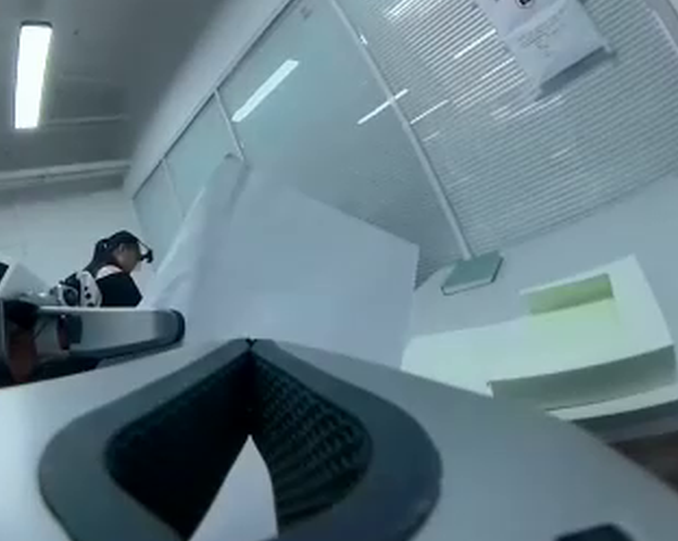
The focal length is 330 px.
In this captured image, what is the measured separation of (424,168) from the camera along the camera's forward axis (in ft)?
4.719

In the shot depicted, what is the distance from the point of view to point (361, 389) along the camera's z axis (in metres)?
0.089

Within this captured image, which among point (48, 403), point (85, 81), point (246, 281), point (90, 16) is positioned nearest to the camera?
point (48, 403)

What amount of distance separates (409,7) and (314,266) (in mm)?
1526

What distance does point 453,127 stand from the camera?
1314 millimetres

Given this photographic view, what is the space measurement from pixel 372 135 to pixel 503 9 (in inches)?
31.49

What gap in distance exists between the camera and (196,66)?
2080 mm

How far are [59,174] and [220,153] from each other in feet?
7.444

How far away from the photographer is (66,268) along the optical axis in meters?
2.917

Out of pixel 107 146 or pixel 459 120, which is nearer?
pixel 459 120

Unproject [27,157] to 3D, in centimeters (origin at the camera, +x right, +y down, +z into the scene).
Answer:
(-371.8, -118.1, 267.1)

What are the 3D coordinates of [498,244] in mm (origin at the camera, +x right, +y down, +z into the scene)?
(672, -88, 1383)

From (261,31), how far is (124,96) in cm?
252.8

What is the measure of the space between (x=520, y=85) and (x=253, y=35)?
156.8cm

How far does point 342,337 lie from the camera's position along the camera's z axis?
23.5 cm

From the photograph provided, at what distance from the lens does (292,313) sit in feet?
0.764

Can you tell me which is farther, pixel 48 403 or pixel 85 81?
pixel 85 81

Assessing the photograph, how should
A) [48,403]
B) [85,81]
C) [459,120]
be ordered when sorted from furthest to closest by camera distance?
[85,81], [459,120], [48,403]

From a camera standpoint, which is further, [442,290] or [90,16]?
[90,16]

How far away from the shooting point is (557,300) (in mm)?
668

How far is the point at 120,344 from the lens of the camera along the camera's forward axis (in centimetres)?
19.8

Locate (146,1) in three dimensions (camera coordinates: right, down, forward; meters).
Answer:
(-1.660, -2.398, 1.965)

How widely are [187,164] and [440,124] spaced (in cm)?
216.8
